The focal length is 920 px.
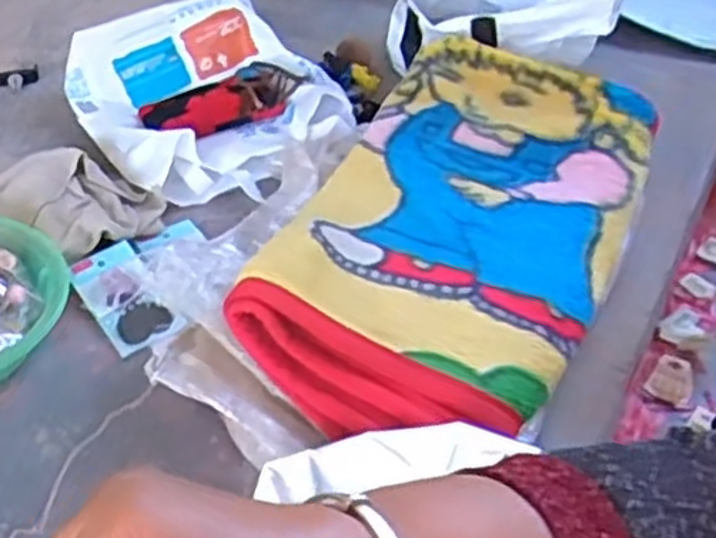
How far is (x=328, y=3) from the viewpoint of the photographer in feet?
5.008

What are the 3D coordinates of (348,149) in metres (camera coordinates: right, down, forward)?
(-0.012, -0.135, 1.039)

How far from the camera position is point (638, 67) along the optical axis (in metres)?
1.402

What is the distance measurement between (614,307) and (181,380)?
441mm

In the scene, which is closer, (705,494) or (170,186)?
(705,494)

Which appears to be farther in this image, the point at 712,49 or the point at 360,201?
the point at 712,49

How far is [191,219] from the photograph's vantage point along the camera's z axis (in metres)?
1.037

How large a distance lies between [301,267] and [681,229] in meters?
0.514

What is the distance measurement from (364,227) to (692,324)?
537 millimetres

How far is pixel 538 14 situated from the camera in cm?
113.3

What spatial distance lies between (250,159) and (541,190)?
1.085 ft

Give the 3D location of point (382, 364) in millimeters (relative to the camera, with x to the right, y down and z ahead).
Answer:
(17, 77, 778)

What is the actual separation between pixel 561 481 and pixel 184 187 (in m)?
0.814

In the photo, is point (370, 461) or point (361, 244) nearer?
point (370, 461)

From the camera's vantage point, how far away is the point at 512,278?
2.919 feet

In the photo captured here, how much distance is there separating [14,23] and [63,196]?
22.91 inches

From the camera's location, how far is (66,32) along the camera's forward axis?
138.7 centimetres

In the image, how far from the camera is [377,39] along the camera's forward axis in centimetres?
149.9

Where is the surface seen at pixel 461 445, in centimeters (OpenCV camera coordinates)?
(7.3, 12.9, 71.8)

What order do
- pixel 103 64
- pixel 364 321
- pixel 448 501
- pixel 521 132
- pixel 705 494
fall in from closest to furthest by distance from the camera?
pixel 448 501 < pixel 705 494 < pixel 364 321 < pixel 521 132 < pixel 103 64

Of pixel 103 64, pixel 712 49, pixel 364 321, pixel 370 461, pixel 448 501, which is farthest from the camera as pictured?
pixel 712 49

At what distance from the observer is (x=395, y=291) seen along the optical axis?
849 millimetres

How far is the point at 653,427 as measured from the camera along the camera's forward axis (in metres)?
1.139
